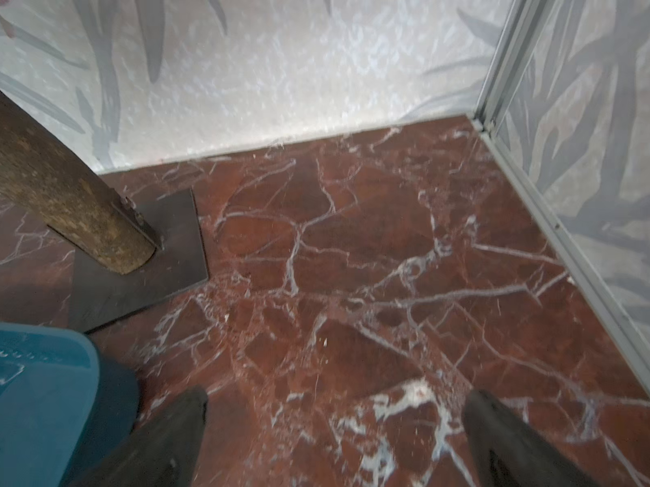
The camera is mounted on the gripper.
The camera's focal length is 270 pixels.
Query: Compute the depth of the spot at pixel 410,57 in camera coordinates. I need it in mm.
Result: I'd estimate 379 mm.
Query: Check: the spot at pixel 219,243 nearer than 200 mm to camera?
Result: no
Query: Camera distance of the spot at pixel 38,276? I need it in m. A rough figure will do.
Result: The camera is 0.33 m from the spot at pixel 38,276.
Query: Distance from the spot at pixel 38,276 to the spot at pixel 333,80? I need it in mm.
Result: My estimate is 433 mm.
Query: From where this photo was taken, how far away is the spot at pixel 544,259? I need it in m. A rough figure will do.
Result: Somewhere near 0.28 m.
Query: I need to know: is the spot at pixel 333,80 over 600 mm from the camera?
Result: no
